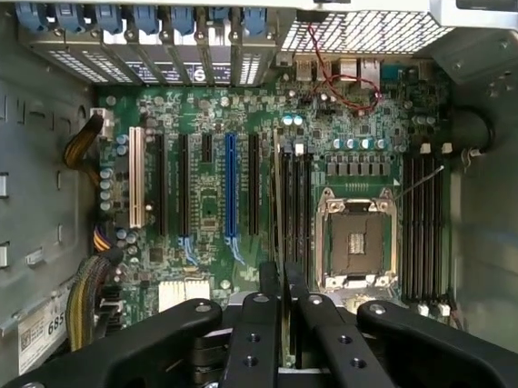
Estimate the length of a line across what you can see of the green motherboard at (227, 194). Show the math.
Physical span ≈ 27.5 cm
Edges: (101, 207), (402, 178)
Apparent span = √((402 - 101)² + (207 - 178)²) = 302 px
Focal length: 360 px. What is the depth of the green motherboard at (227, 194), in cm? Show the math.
Depth = focal length · physical span / apparent span = 360 · 27.5 / 302 = 32.8 cm
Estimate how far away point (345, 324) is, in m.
0.092
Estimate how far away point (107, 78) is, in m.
0.293
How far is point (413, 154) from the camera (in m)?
0.327
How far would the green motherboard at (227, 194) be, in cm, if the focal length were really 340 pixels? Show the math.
Depth = focal length · physical span / apparent span = 340 · 27.5 / 302 = 31.0 cm
